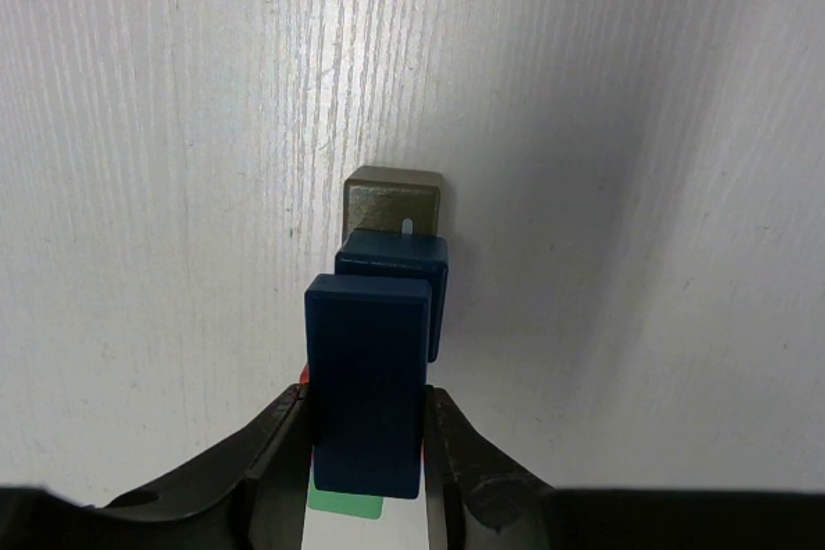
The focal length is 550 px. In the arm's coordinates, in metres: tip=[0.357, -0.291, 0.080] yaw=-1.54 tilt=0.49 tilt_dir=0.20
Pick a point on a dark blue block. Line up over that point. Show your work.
Dark blue block: pixel (365, 322)
Spot straight below the gripper: (368, 399)
Error right in the picture ≈ 0.001 m
Error up in the picture ≈ 0.026 m
Picture right, in the arm's axes = (cos(yaw), sin(yaw)) = (cos(-1.54), sin(-1.54)) = (0.031, -1.000)
Picture up, in the arm's axes = (-sin(yaw), cos(yaw)) = (1.000, 0.031)
Move = error right · picture right + error up · picture up = 0.001 · (0.031, -1.000) + 0.026 · (1.000, 0.031) = (0.026, 0.000) m
Target = tip + move = (0.357, -0.291) + (0.026, 0.000) = (0.383, -0.291) m
Distance to move = √(0.026² + 0.000²) = 0.026 m
Lined up already (within 0.02 m)? 0.026 ≥ 0.02, so no
